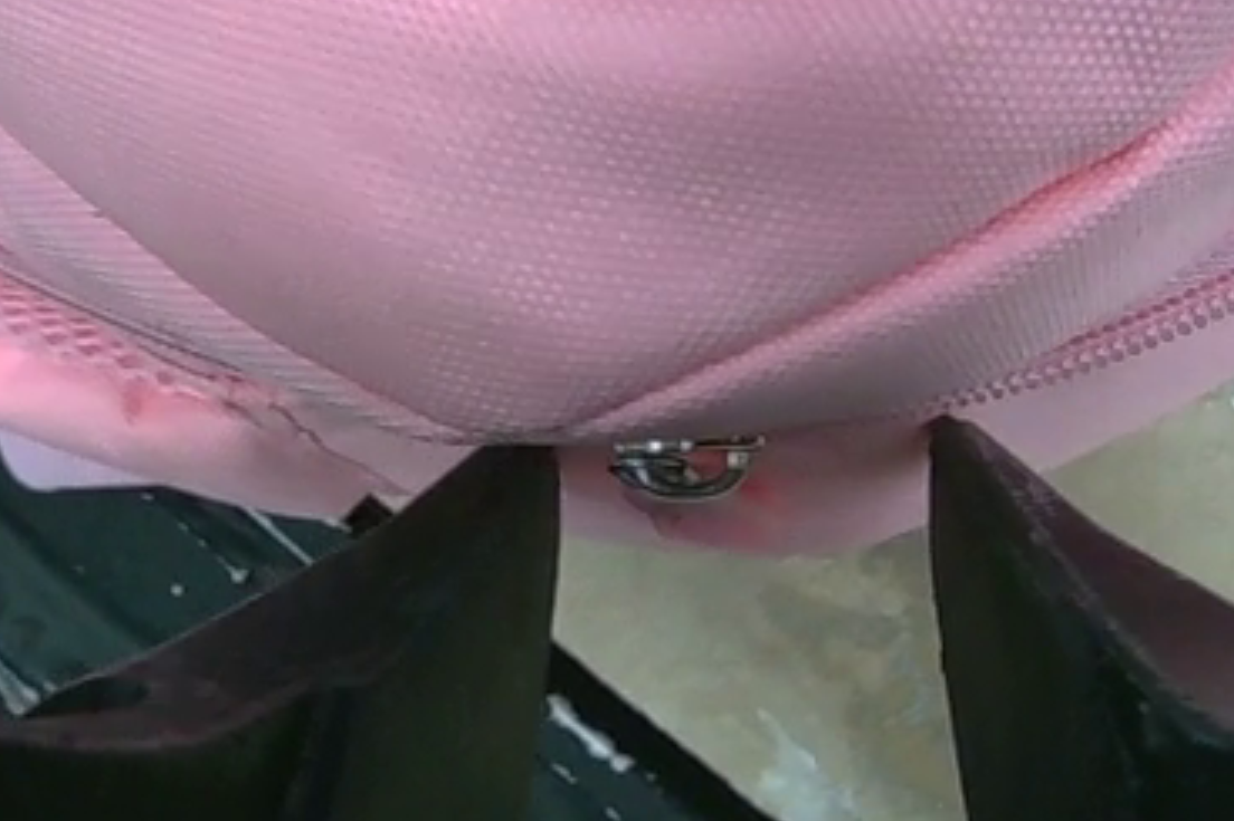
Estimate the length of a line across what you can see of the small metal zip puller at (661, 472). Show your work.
True size ≈ 1.4 cm
Endpoints: (611, 474), (749, 469)
Size in the image = √((749 - 611)² + (474 - 469)²) = 138 px
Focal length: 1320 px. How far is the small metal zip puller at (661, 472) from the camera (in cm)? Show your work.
Distance = focal length × true size / size in the image = 1320 × 1.4 / 138 = 13.4 cm
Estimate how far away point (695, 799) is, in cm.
22.3
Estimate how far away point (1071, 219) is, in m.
0.092
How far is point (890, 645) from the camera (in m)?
0.220
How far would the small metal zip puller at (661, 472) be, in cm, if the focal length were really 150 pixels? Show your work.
Distance = focal length × true size / size in the image = 150 × 1.4 / 138 = 1.5 cm
